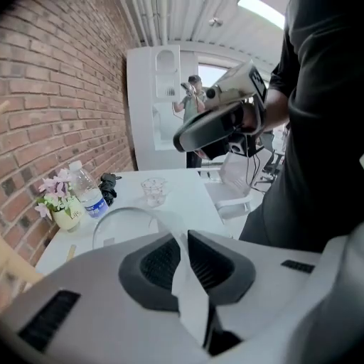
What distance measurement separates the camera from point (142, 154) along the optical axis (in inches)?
47.43

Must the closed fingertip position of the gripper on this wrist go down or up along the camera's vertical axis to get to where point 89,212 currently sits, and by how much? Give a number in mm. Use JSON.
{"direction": "down", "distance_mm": 34}

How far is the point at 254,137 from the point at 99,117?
891mm

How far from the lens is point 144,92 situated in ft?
2.904

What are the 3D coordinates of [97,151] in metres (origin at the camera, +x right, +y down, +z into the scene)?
(-0.554, -0.197, 0.585)

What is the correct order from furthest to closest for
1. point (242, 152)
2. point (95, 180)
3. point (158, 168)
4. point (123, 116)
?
1. point (158, 168)
2. point (123, 116)
3. point (95, 180)
4. point (242, 152)

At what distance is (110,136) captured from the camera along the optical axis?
0.741 m

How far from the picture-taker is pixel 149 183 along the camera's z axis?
1.429ft

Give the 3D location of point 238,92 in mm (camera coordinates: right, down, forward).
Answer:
(84, -132, 120)

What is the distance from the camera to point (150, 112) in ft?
3.275

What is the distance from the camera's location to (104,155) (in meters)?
0.661

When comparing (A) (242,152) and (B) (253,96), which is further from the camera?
(A) (242,152)

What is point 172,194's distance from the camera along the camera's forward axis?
47.7 centimetres

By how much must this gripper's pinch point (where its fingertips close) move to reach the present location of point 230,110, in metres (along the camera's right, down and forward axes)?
(0.053, -0.141, 0.003)

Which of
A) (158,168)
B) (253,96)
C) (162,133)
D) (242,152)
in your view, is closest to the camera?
(253,96)

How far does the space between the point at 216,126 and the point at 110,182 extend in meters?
0.539

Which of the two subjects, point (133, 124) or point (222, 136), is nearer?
point (222, 136)

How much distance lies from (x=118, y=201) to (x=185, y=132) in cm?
43.8

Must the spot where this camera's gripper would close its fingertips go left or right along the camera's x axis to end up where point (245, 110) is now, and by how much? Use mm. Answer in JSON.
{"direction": "right", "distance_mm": 80}

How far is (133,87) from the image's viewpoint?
833 millimetres

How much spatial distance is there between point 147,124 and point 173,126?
78.2 centimetres

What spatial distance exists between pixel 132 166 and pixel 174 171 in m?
0.816

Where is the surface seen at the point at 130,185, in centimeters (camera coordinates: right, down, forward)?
(-28.1, 1.8, 54.5)

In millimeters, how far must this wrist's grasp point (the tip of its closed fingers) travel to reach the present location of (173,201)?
328

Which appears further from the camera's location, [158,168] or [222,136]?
[158,168]

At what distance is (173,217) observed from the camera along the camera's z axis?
1.187 ft

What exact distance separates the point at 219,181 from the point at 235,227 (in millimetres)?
527
